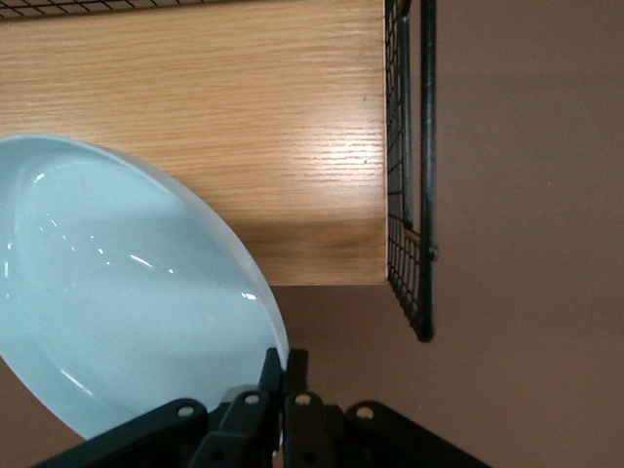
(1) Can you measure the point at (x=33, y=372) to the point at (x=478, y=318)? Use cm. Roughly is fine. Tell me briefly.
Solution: Just about 34 cm.
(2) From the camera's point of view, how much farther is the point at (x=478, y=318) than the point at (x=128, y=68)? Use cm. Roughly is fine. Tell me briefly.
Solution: About 15 cm.
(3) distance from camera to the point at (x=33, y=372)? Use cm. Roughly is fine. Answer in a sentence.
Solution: Its depth is about 19 cm.
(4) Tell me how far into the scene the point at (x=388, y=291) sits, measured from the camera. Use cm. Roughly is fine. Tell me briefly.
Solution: About 36 cm from the camera.
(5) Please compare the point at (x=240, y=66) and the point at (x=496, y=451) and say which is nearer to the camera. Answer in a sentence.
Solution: It looks like the point at (x=240, y=66) is nearer.
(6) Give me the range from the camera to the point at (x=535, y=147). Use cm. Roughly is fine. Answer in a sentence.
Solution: I'd say 34 cm.
